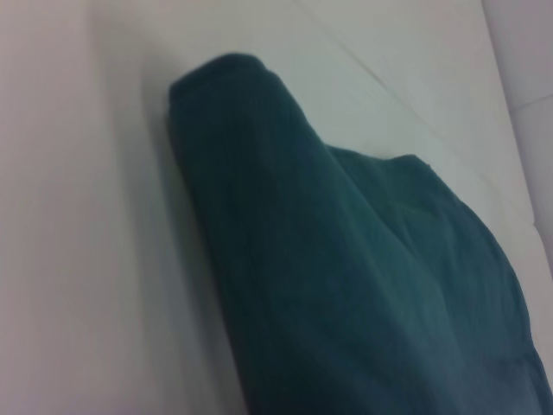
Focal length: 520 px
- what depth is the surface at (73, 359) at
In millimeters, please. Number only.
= 148
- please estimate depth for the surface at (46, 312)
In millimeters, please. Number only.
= 145
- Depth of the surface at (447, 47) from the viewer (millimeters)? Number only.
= 604
